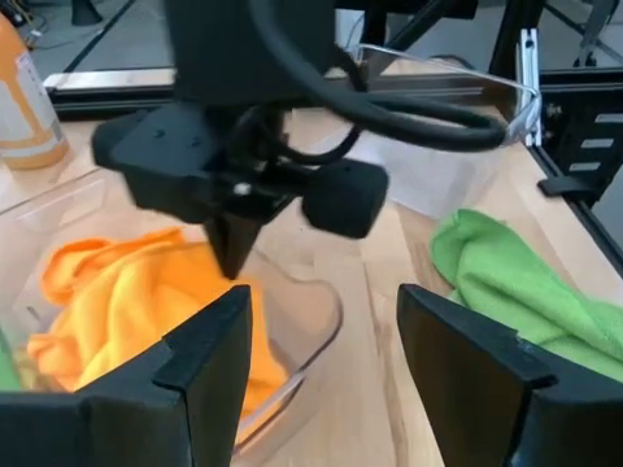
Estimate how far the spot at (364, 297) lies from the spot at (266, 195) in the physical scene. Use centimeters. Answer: 17.7 centimeters.
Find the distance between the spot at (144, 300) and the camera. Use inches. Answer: 10.7 inches.
